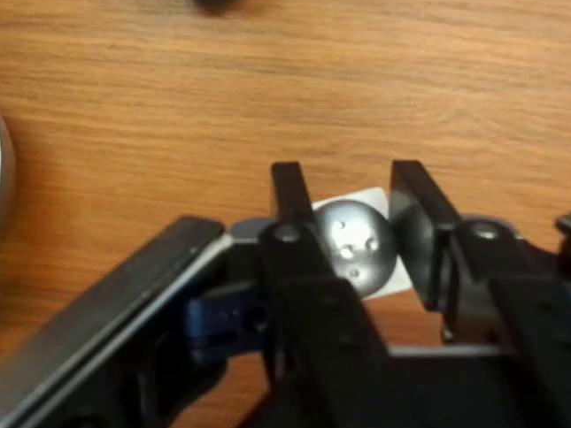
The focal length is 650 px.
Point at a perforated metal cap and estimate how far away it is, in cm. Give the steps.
Position in the image: (355, 247)
Edge pixels: (335, 199), (382, 285)
Size in pixels = √((382 - 335)² + (285 - 199)²) = 98 px
True size ≈ 2.4 cm
Distance from the camera = focal length · true size / size in pixels = 650 · 2.4 / 98 = 15.9 cm
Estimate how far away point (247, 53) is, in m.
0.300
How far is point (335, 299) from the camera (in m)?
0.097
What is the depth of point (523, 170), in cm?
28.3
